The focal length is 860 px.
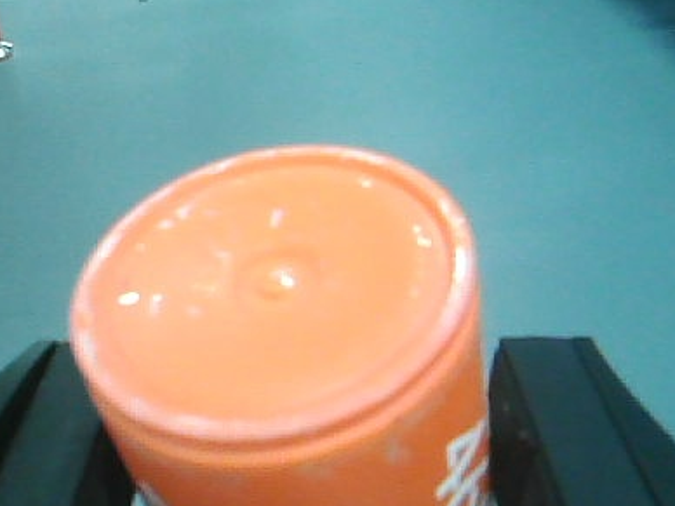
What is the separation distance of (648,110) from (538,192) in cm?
40.1

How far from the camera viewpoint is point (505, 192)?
68.32 inches

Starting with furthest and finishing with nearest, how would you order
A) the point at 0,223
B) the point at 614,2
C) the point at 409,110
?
the point at 614,2 > the point at 409,110 > the point at 0,223

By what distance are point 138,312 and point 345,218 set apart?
0.093 ft

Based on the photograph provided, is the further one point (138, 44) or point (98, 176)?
point (138, 44)

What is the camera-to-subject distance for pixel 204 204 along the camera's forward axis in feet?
0.37

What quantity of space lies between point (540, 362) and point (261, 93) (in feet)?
6.11

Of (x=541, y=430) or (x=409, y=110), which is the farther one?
(x=409, y=110)

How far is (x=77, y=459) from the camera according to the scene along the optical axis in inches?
3.97

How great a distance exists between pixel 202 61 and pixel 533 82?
778 mm

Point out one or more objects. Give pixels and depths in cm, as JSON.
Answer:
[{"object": "orange cylinder", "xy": [277, 291], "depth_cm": 10.5}]

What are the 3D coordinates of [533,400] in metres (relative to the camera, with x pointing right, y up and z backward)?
(0.023, -0.017, -0.105)

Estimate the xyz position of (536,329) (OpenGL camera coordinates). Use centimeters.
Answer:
(33.5, -12.7, -149.8)

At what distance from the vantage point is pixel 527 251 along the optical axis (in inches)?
64.19

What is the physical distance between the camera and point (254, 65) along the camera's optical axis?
2.00 m

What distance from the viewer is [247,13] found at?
2.15m

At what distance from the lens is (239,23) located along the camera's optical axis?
83.07 inches

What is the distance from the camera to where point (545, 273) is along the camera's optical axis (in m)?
1.59
